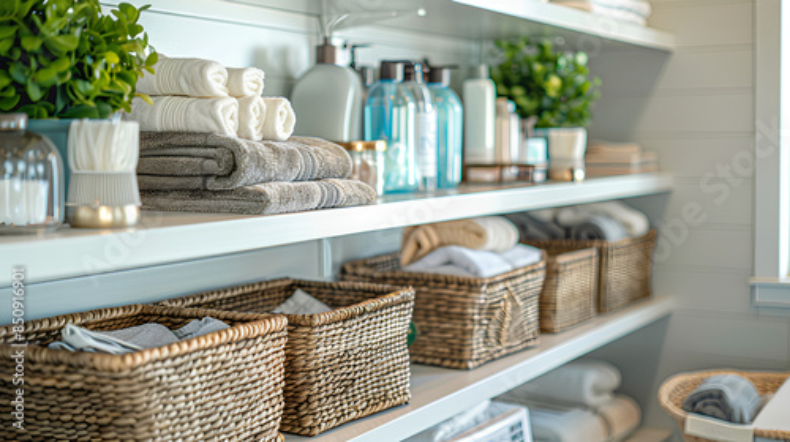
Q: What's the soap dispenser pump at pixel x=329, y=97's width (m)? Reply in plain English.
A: 0.11 m or so.
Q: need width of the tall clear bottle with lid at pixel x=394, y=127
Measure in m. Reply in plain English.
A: Looks like 0.08 m.
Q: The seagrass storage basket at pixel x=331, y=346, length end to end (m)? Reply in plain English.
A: It measures roughly 0.36 m.
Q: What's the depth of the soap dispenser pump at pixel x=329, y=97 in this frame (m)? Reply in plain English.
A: Depth: 2.07 m.
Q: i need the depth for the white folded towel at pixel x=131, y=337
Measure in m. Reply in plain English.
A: Its depth is about 1.72 m.
